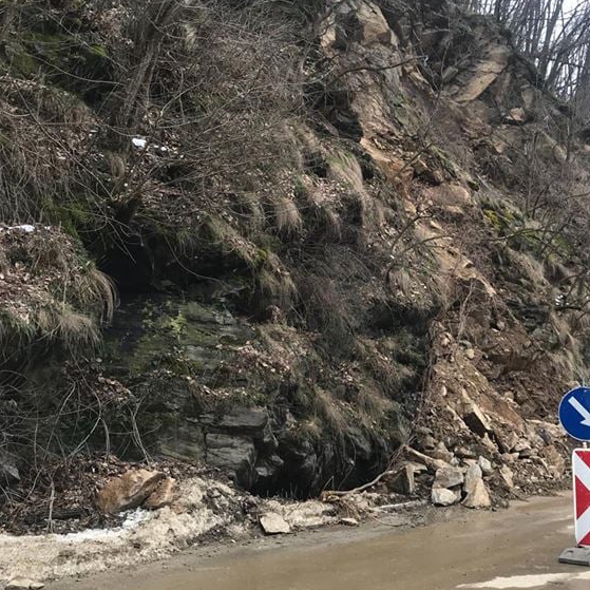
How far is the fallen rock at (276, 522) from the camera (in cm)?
835.9
